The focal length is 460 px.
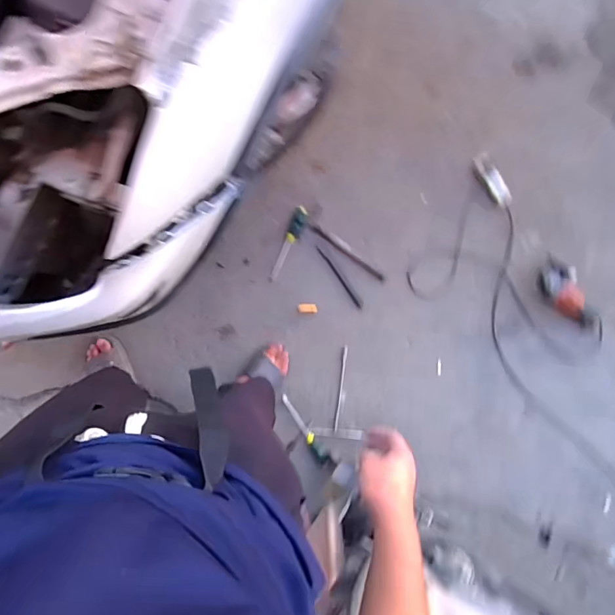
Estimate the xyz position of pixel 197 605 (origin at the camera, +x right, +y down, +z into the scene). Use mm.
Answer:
(-64, 174, 266)

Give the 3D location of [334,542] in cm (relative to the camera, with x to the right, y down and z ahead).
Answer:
(6.6, 58.2, 112.9)

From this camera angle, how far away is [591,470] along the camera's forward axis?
1538mm

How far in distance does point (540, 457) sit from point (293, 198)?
3.842 ft

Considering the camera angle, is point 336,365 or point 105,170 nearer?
point 105,170

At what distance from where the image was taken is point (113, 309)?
79.7 centimetres

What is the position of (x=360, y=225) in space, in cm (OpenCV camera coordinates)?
(16.8, -25.7, 143.4)

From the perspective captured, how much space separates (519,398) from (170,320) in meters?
1.168

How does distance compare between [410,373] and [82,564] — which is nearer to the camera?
[82,564]

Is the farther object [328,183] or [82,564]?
[328,183]

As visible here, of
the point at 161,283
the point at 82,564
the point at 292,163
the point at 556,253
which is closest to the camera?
the point at 82,564

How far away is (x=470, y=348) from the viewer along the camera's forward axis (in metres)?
1.506

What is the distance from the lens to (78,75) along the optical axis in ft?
1.766

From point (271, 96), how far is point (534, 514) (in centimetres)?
150.4

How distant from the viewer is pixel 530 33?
5.946 ft

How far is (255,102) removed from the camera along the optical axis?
2.484 ft

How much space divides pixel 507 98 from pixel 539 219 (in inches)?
21.12

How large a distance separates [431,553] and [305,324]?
763mm

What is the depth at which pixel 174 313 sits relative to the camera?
4.469ft

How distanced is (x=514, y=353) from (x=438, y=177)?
65.5 centimetres

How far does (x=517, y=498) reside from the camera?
59.00 inches

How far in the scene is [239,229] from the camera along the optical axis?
137.4cm

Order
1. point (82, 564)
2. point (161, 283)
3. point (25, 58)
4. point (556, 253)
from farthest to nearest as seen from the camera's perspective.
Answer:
point (556, 253), point (161, 283), point (25, 58), point (82, 564)
